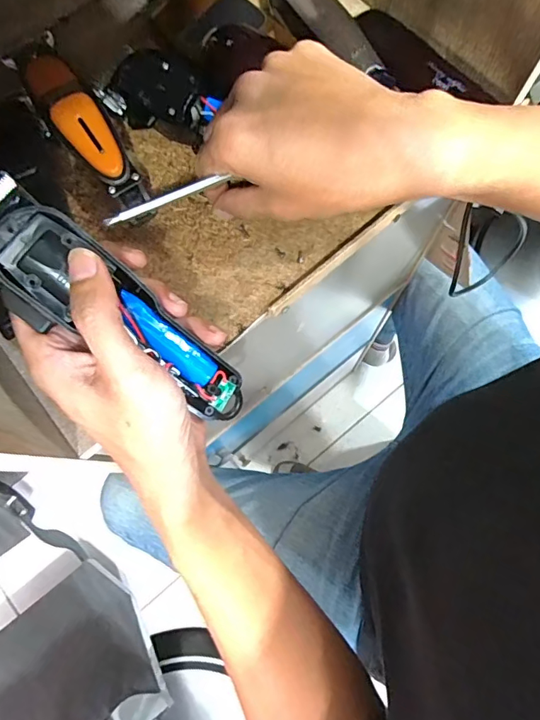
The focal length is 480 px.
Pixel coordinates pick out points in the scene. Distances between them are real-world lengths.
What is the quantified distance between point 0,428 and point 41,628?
92.6 cm

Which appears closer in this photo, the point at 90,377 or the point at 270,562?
the point at 90,377

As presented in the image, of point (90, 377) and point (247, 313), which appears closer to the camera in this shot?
point (90, 377)

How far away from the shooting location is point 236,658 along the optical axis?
0.293m

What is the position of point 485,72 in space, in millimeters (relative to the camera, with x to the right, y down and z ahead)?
(149, -199, 332)

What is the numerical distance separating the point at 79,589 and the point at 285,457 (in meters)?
0.511

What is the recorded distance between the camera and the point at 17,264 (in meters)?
0.239

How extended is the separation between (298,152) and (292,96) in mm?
29

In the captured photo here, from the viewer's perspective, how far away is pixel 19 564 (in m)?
1.153

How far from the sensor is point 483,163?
0.253 meters

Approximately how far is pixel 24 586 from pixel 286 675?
1070mm

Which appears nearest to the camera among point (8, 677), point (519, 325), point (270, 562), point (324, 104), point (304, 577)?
point (324, 104)

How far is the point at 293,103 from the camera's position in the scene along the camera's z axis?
0.801 feet

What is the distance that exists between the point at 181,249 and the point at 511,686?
0.301 meters

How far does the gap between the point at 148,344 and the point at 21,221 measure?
8.7 cm

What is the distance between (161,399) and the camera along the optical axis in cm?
24.5

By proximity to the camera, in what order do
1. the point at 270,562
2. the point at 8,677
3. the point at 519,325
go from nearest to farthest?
the point at 270,562
the point at 519,325
the point at 8,677

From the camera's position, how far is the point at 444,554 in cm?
27.1

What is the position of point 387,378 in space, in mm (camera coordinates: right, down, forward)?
(288, 45, 1180)

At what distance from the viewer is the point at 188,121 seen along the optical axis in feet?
1.103

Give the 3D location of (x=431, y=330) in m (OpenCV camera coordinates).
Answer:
(0.211, -0.039, 0.625)

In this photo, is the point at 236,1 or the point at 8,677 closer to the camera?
the point at 236,1

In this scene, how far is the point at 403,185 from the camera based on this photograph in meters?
0.249
